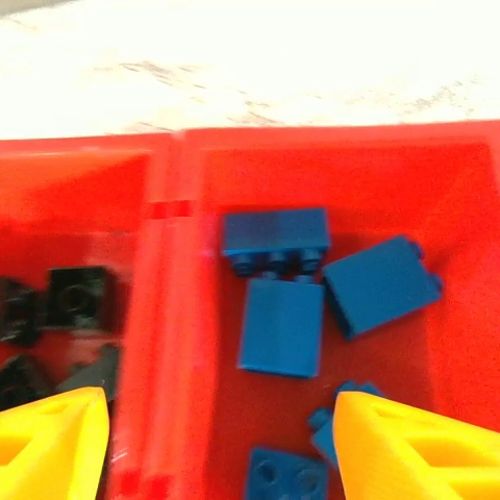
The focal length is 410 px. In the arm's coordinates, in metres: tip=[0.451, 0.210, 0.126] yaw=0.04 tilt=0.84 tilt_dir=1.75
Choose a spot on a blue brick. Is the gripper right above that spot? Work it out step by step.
Blue brick: pixel (279, 474)
Going straight down, the gripper lands at: (257, 419)
Error right in the picture ≈ 0.009 m
Error up in the picture ≈ -0.020 m
Picture right, in the arm's axes = (cos(yaw), sin(yaw)) = (cos(0.04), sin(0.04)) = (0.999, 0.040)
Picture up, in the arm's axes = (-sin(yaw), cos(yaw)) = (-0.040, 0.999)
Move = error right · picture right + error up · picture up = 0.009 · (0.999, 0.040) + (-0.020) · (-0.040, 0.999) = (0.010, -0.020) m
Target = tip + move = (0.451, 0.210) + (0.010, -0.020) = (0.461, 0.190) m
Distance to move = √(0.010² + (-0.020)²) = 0.022 m
Lined up (within 0.02 m)? 0.022 ≥ 0.02, so no
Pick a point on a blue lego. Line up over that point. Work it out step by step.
Blue lego: pixel (377, 285)
Going straight down, the gripper lands at: (257, 419)
Error right in the picture ≈ 0.054 m
Error up in the picture ≈ 0.052 m
Picture right, in the arm's axes = (cos(yaw), sin(yaw)) = (cos(0.04), sin(0.04)) = (0.999, 0.040)
Picture up, in the arm's axes = (-sin(yaw), cos(yaw)) = (-0.040, 0.999)
Move = error right · picture right + error up · picture up = 0.054 · (0.999, 0.040) + 0.052 · (-0.040, 0.999) = (0.052, 0.054) m
Target = tip + move = (0.451, 0.210) + (0.052, 0.054) = (0.503, 0.264) m
Distance to move = √(0.052² + 0.054²) = 0.075 m
Lined up before moving (within 0.02 m)? 0.075 ≥ 0.02, so no
